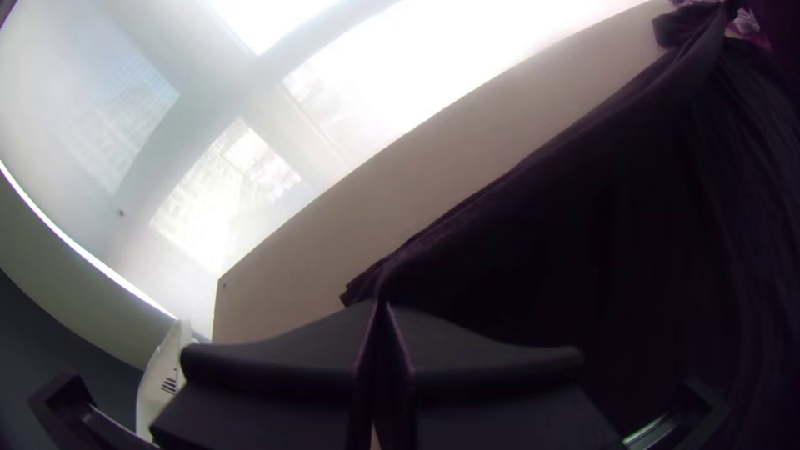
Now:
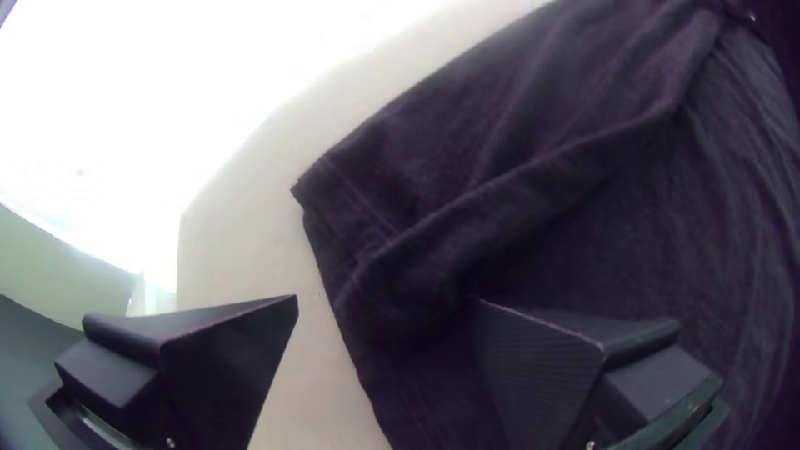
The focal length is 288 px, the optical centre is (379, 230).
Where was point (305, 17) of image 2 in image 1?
[356, 90]
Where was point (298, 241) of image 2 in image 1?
hidden
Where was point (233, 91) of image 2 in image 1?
[281, 159]
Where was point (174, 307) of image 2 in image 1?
hidden
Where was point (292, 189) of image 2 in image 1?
[340, 296]
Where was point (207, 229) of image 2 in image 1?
[248, 305]
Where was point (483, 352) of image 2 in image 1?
on the gripper
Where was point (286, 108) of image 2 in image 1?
[336, 195]
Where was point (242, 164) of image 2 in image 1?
[288, 246]
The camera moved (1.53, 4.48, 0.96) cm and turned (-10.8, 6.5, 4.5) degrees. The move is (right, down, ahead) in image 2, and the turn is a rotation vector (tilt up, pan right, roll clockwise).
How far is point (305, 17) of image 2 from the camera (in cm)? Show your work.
In image 1: (356, 90)
Lens distortion: too large to triangulate
Depth ≈ 34.1 cm
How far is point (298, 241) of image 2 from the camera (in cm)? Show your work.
In image 1: hidden, so can't triangulate
Depth ≈ 19.9 cm
